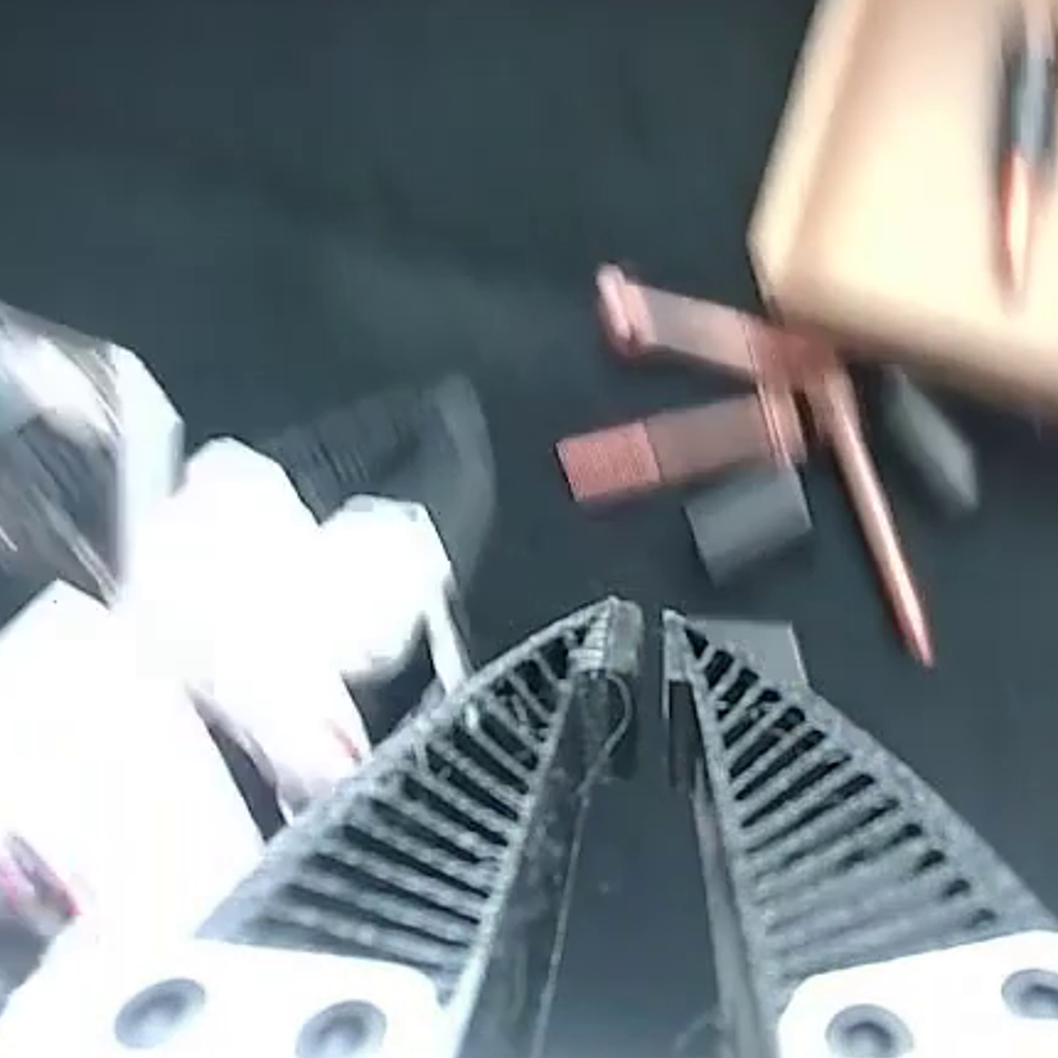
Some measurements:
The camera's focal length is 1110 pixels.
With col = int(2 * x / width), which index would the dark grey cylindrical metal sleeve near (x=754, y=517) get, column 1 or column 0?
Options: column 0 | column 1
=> column 1
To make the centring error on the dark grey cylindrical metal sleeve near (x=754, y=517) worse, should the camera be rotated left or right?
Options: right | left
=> left
